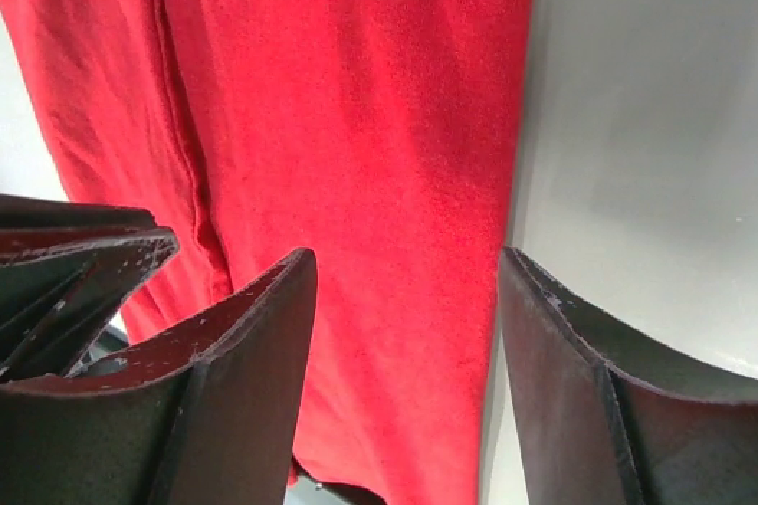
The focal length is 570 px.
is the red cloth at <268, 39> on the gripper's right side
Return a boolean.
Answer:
false
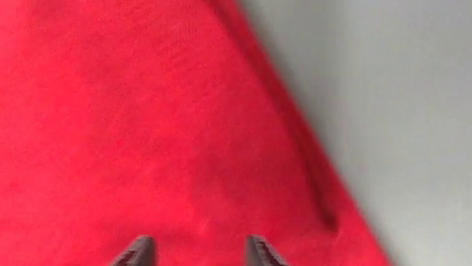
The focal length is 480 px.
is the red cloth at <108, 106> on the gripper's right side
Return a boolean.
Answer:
false
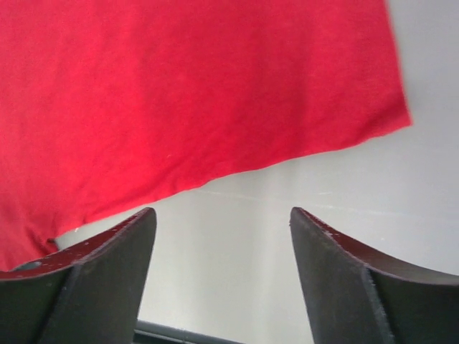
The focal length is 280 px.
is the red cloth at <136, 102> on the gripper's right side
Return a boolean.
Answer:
false
